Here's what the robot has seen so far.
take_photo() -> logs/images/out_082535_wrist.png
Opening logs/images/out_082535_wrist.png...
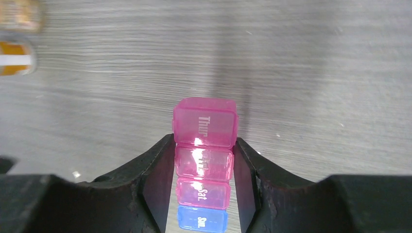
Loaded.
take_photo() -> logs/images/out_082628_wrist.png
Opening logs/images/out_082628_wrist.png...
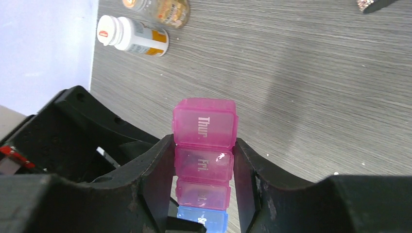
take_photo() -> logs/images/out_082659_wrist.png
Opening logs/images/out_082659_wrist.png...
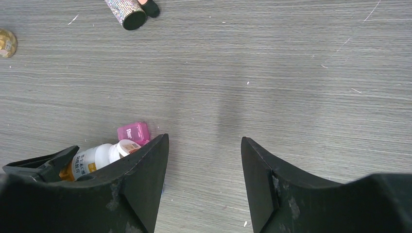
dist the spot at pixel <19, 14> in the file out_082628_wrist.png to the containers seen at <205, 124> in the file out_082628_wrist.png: 58.2 cm.
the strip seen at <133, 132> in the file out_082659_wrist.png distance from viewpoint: 30.1 cm.
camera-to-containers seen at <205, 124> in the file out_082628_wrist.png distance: 12.6 cm.
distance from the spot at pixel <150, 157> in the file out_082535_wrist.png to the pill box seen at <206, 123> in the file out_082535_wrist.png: 4.0 cm.
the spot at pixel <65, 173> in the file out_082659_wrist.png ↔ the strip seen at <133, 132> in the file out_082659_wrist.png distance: 9.8 cm.
